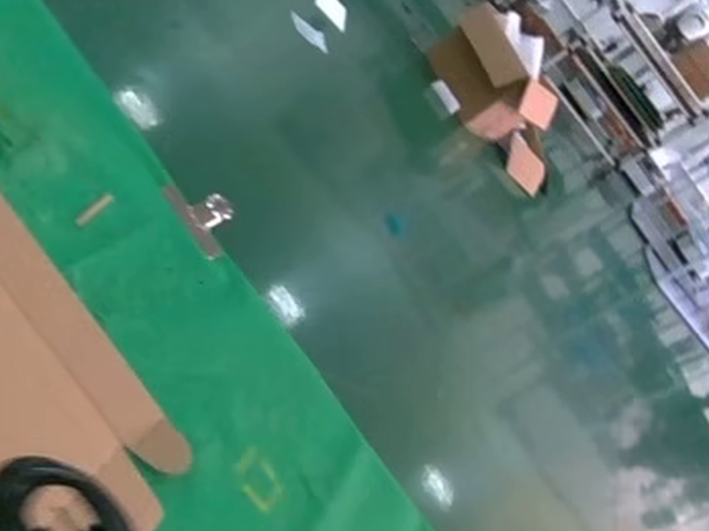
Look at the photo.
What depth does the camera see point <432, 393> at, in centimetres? 278.1 cm
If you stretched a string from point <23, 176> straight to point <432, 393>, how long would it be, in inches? 91.9 in
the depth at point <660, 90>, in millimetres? 6719 mm
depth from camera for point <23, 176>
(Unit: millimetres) 558 mm
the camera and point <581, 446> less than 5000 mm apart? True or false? true
